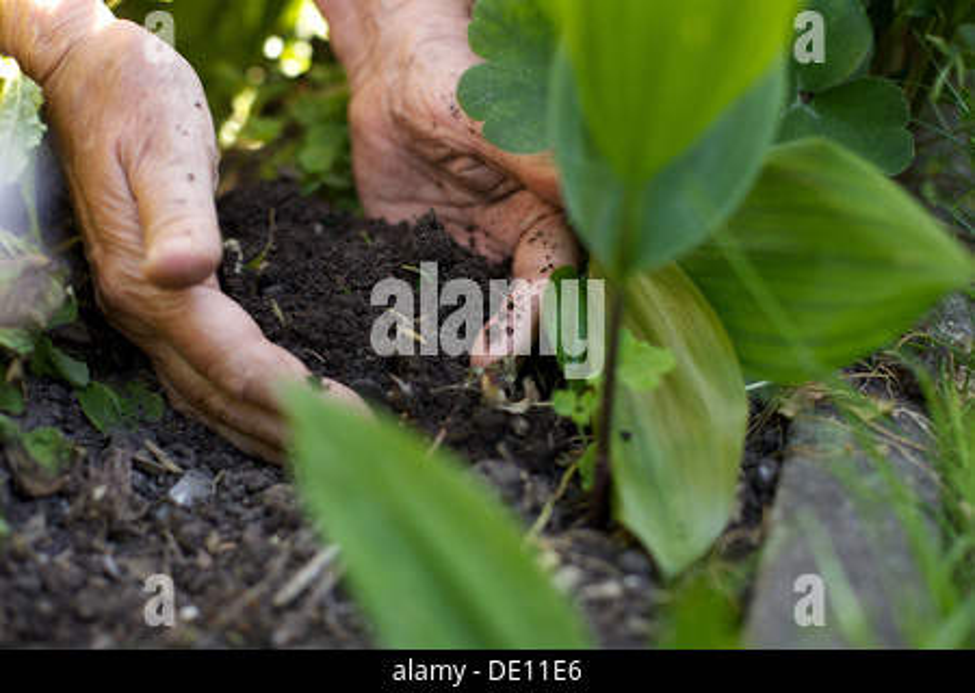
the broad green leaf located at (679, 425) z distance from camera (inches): 22.0
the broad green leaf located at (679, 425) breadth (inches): 1.9
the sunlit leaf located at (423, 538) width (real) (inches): 2.0
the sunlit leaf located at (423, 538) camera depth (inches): 18.3
